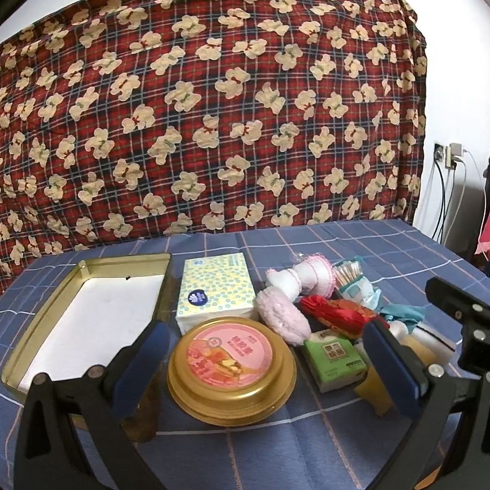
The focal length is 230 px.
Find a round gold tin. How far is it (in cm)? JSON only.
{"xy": [232, 371], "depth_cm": 17.1}
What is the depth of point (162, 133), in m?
0.412
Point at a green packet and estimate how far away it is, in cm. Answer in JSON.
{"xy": [334, 363], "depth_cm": 20.6}
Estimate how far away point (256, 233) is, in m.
0.566
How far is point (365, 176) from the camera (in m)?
0.614
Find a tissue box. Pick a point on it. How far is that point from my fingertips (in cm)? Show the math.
Where the fingertips would meet: at (264, 315), depth ≈ 13.1 cm
Tissue box: at (215, 285), depth ≈ 27.6 cm
Ahead = object depth - fingertip depth = 27.6 - 13.1 = 14.5 cm
Right of the fingertips ≈ -6.0 cm
Down from the fingertips ≈ 0.3 cm
Total distance = √(ahead² + right² + down²) = √(14.5² + (-6.0)² + 0.3²) = 15.7 cm
